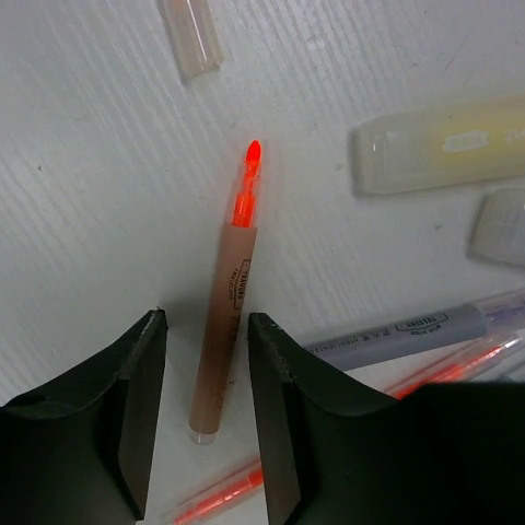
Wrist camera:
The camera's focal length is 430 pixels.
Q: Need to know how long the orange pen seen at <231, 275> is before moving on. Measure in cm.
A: 11.2
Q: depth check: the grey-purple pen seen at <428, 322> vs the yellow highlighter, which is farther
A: grey-purple pen
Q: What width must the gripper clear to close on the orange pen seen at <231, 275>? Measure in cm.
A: 1.1
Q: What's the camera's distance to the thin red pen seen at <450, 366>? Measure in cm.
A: 15.1
